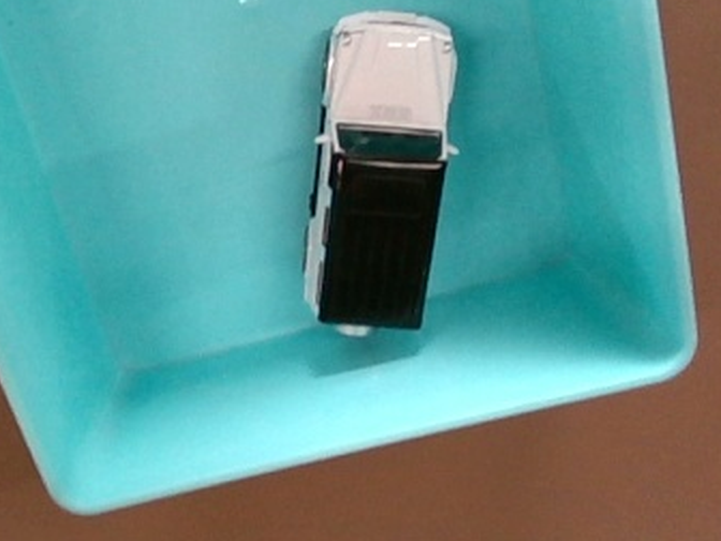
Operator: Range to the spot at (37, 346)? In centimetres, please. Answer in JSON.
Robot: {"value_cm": 31.1}
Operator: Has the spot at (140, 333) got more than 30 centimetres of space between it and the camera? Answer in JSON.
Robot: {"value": true}
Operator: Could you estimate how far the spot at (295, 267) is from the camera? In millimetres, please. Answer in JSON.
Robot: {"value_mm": 387}
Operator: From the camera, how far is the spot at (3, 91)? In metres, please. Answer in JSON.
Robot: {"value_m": 0.333}
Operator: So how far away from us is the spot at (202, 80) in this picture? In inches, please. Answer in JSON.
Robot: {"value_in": 13.9}
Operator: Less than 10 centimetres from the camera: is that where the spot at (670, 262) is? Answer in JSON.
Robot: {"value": false}
